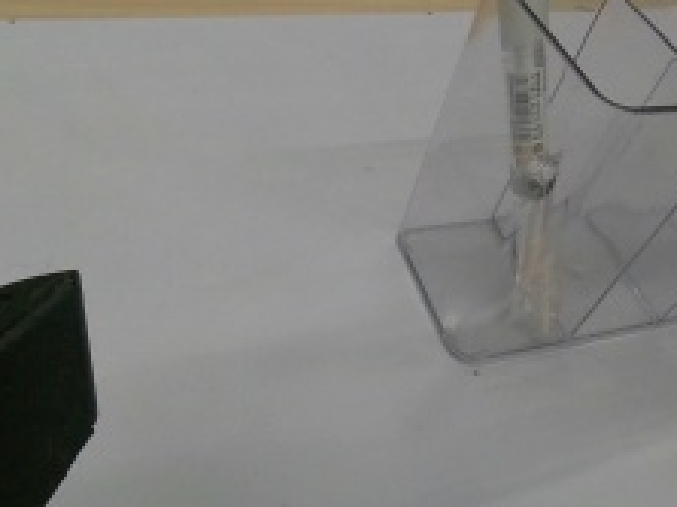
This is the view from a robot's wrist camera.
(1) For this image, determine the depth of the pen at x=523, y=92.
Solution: ~161 mm
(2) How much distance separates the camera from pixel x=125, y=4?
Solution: ~342 mm
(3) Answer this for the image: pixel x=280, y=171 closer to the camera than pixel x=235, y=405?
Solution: no
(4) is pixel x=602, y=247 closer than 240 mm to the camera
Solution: yes
